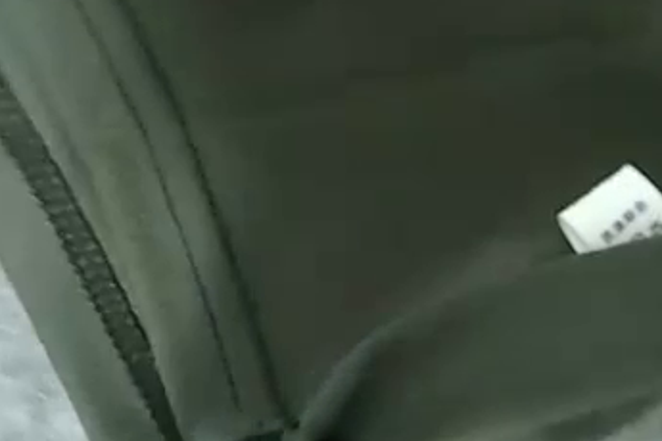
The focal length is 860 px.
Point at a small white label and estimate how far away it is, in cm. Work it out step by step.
Position in the image: (618, 209)
Edge pixels: (575, 253), (661, 192)
Apparent size = √((661 − 575)² + (253 − 192)²) = 105 px
Real size ≈ 1.9 cm
Distance from the camera = focal length × real size / apparent size = 860 × 1.9 / 105 = 15.6 cm
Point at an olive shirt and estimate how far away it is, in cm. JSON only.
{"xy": [461, 140], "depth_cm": 15.9}
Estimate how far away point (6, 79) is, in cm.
16.5
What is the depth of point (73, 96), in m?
0.157
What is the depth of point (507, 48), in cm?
15.5
